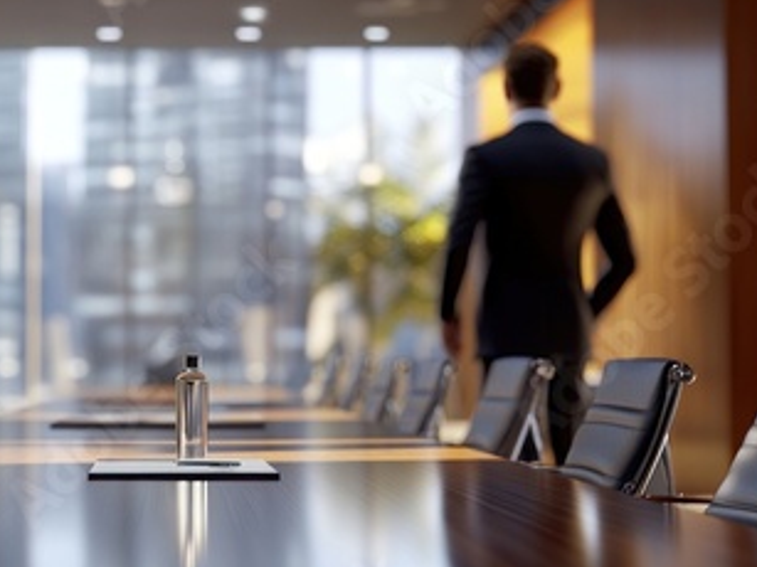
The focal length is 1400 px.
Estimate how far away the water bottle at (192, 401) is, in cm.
239.5
